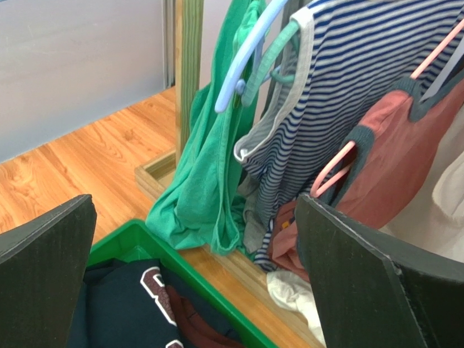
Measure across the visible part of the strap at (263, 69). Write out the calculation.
True size ≈ 7.8 cm
Opposite edges: (242, 103), (294, 21)
Size in pixels = √((294 - 242)² + (103 - 21)²) = 97 px
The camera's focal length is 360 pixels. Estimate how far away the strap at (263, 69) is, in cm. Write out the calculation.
Distance from the camera = focal length · true size / size in pixels = 360 · 7.8 / 97 = 28.9 cm
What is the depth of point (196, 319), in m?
0.49
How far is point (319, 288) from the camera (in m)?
0.12
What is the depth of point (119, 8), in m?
0.86
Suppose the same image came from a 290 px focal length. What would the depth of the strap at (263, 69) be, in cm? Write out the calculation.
Distance from the camera = focal length · true size / size in pixels = 290 · 7.8 / 97 = 23.3 cm
